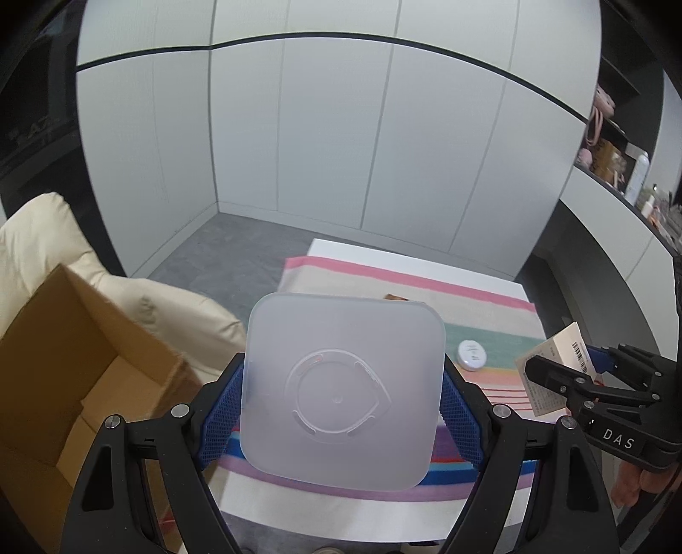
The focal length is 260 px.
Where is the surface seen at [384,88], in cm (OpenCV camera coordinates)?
(18.6, -80.7, 81.0)

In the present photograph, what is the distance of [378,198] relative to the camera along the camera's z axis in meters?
1.174

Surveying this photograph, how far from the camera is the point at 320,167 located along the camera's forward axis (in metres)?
1.140

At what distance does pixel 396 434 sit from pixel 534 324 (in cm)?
56.5

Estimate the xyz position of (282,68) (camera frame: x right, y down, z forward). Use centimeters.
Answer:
(-24.4, -96.9, 82.3)

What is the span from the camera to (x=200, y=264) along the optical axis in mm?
1140

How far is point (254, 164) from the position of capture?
1207 mm

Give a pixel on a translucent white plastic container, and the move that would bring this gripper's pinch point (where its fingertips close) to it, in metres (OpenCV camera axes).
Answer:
[341,392], offset (0.001, 0.005, -0.037)

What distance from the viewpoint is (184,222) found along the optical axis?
3.969ft

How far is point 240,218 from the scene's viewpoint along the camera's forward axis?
1446 millimetres

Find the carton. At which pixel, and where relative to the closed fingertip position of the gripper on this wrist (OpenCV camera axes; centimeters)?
(545,396), offset (14.3, 3.9, -0.4)

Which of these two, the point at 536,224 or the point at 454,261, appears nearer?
the point at 536,224

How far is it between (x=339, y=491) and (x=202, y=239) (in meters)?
1.378

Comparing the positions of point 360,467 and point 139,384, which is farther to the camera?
point 139,384

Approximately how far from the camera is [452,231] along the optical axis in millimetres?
1169

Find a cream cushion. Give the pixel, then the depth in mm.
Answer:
(141, 298), 319 mm

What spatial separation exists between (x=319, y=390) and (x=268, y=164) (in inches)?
52.37

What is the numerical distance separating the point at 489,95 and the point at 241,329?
1155 mm

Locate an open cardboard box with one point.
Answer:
(64,375)

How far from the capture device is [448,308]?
1.549 ft

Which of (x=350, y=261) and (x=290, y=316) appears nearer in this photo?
(x=290, y=316)
